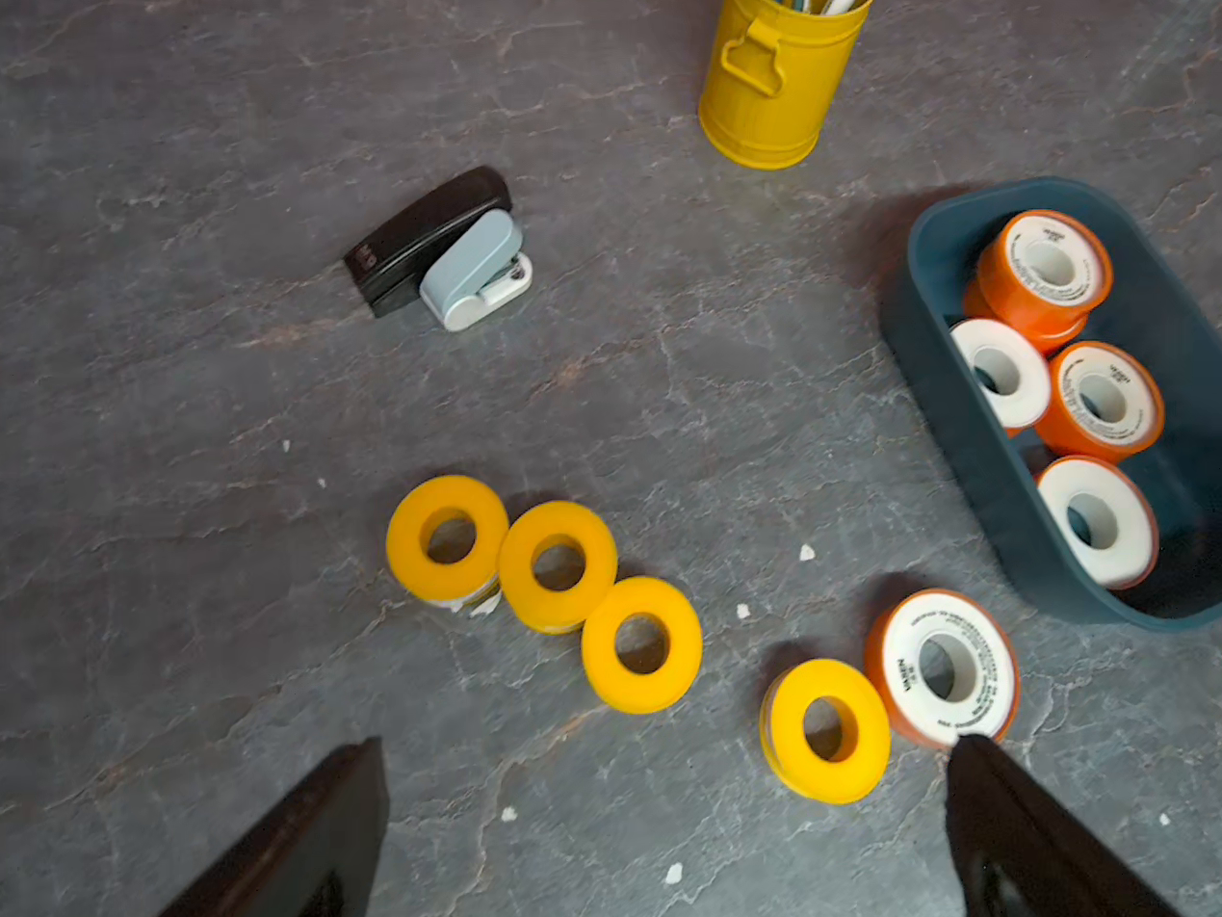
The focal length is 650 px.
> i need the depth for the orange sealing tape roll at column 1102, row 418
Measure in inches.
Estimated at 16.4 in.
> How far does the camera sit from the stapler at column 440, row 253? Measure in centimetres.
About 37.6 cm from the camera.
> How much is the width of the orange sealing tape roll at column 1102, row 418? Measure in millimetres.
71 mm or so.
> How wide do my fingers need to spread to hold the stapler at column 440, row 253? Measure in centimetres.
9.6 cm or so.
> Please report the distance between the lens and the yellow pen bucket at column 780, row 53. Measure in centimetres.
Roughly 38.6 cm from the viewpoint.
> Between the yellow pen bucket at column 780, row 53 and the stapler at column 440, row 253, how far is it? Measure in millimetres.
Somewhere around 229 mm.
